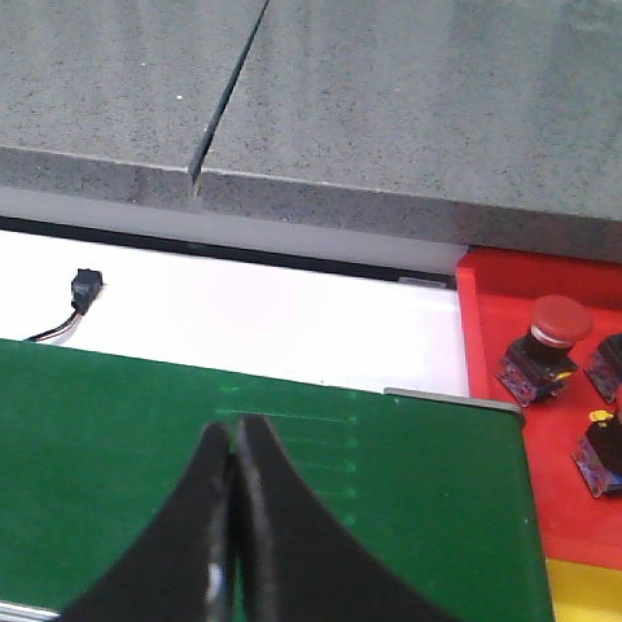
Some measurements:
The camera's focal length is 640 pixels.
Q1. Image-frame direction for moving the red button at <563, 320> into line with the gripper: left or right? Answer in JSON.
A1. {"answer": "left"}

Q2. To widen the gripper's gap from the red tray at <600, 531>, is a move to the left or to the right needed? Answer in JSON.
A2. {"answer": "left"}

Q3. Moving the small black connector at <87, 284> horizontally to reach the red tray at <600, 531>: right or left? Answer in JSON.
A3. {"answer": "right"}

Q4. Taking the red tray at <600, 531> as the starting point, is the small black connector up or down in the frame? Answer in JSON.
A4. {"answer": "up"}

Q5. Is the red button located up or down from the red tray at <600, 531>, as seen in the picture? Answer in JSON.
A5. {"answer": "up"}

